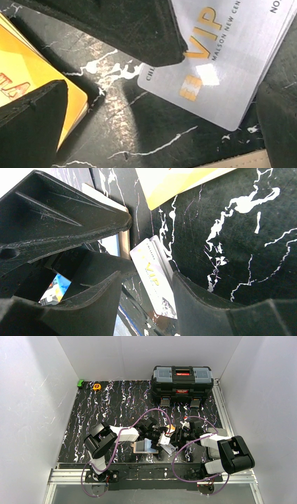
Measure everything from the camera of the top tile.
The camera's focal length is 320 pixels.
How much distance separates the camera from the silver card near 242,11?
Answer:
about 14.4 centimeters
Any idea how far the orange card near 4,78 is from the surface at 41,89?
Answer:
about 7.3 centimeters
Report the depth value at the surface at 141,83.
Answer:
about 16.4 centimeters
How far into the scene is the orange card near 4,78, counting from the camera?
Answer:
about 19.5 centimeters
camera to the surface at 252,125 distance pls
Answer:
about 15.6 centimeters
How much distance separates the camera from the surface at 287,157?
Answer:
about 11.5 centimeters
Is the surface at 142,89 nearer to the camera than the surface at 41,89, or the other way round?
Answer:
the surface at 41,89
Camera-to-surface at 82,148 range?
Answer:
about 19.1 centimeters
